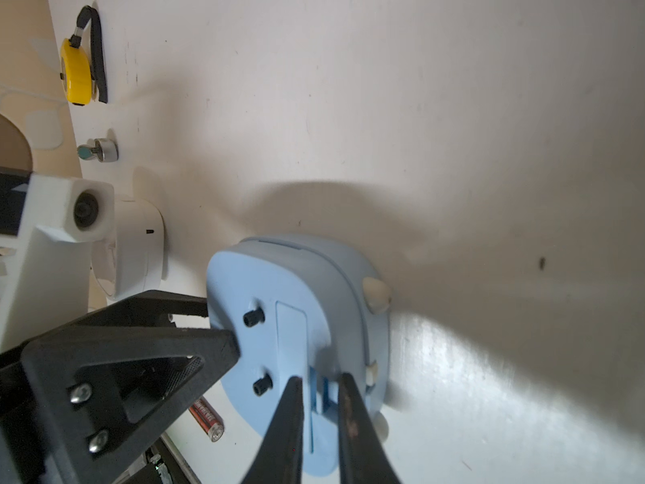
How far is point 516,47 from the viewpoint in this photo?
0.076 meters

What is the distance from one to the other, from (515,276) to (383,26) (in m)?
0.090

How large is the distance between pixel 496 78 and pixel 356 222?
0.206 feet

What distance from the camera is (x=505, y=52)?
0.255 ft

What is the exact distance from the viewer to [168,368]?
15.1 cm

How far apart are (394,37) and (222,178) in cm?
11.9

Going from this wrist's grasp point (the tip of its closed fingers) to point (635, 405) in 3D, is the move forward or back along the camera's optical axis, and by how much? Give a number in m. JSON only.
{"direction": "back", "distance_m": 0.019}

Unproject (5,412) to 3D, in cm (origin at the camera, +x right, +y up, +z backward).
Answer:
(-12.4, -6.2, -10.3)

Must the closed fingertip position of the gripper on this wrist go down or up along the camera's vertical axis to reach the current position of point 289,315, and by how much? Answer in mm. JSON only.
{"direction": "up", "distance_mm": 23}

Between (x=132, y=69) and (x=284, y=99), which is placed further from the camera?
(x=132, y=69)

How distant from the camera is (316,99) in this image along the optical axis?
11.6 cm

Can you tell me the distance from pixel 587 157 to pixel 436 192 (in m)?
0.038

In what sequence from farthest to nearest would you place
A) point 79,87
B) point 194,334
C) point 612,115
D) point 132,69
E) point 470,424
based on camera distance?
1. point 79,87
2. point 132,69
3. point 194,334
4. point 470,424
5. point 612,115

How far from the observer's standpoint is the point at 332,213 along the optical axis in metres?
0.122

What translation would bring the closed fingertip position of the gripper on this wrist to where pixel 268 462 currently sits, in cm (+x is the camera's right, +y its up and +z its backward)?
(-1.0, 0.3, 3.5)

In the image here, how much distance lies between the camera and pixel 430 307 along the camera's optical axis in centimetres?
10.6

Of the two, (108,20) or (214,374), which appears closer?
(214,374)

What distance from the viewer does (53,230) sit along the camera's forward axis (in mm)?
135

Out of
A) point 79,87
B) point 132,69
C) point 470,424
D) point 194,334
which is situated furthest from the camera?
point 79,87

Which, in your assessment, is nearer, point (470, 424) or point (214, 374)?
point (470, 424)

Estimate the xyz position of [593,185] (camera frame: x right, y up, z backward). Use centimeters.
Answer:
(7.1, 1.4, -7.3)

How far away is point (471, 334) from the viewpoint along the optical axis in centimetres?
9.9

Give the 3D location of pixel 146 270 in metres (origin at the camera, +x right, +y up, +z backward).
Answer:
(-0.167, -0.025, -0.251)

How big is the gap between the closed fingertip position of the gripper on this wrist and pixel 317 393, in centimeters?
0.3

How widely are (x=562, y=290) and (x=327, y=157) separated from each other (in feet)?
0.298

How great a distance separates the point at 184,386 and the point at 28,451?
0.059 m

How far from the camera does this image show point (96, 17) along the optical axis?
26.5 centimetres
